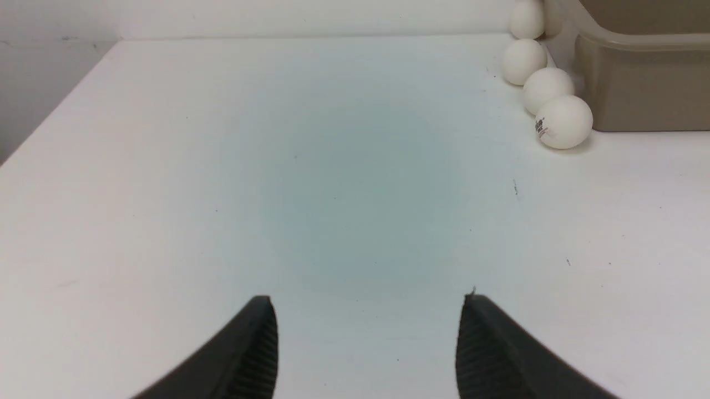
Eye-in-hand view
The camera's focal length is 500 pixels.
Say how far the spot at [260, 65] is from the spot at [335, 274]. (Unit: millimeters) 285
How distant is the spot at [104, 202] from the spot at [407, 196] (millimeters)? 211
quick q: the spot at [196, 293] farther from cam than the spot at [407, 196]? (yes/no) no
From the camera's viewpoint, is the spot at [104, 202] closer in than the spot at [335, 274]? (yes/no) no
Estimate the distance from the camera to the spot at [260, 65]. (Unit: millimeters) 499
